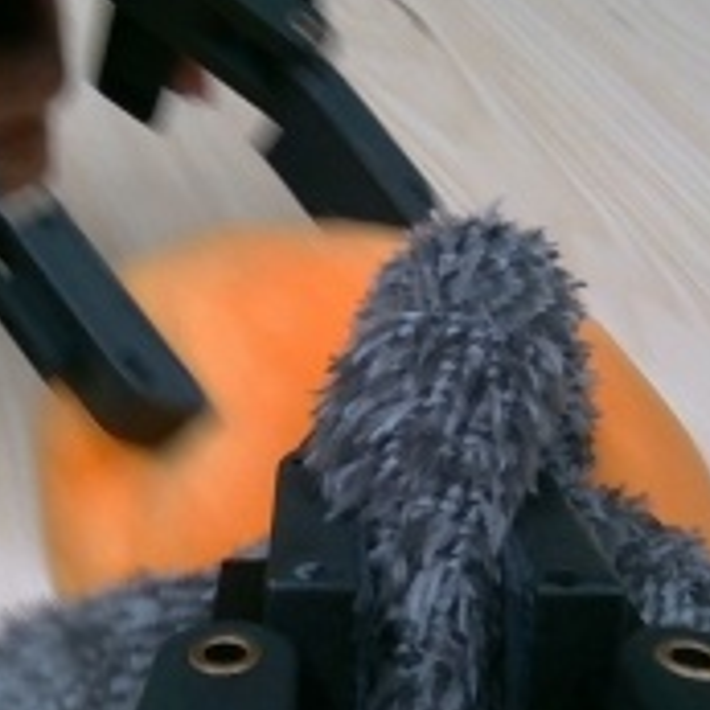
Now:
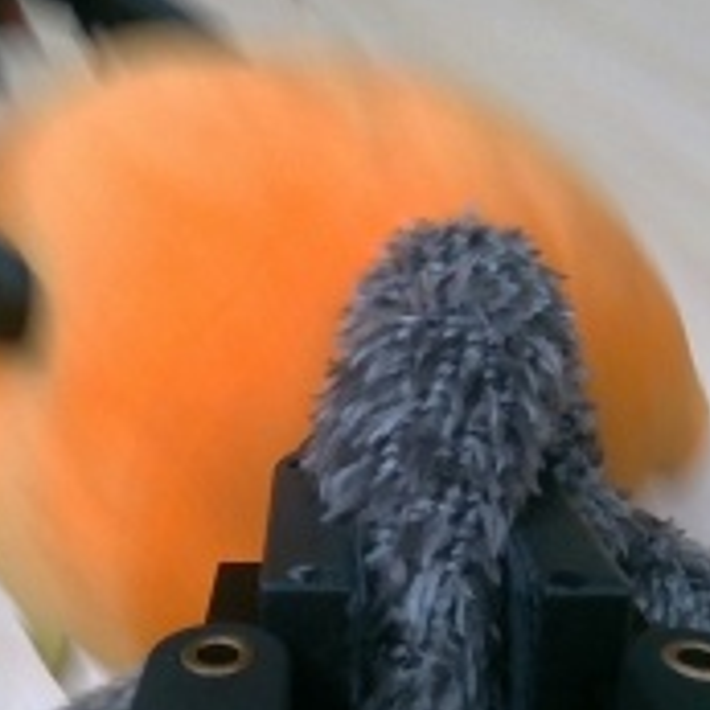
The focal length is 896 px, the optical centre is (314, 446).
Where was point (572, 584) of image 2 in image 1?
on the gripper
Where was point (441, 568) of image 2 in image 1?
moved
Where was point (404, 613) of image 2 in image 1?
moved
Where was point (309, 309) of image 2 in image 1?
hidden
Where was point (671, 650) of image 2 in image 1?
on the gripper
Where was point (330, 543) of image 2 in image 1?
on the gripper
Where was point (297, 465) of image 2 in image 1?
on the gripper
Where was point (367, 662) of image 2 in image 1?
on the gripper
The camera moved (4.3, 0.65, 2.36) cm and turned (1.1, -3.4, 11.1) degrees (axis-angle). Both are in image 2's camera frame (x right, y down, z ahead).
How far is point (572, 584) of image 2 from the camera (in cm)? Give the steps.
Same point in image 1: it moves with the camera, so can't triangulate
Estimated depth ~ 7.4 cm
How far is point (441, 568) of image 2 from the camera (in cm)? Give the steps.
Same point in image 1: it moved, so can't triangulate
Estimated depth ~ 8.0 cm
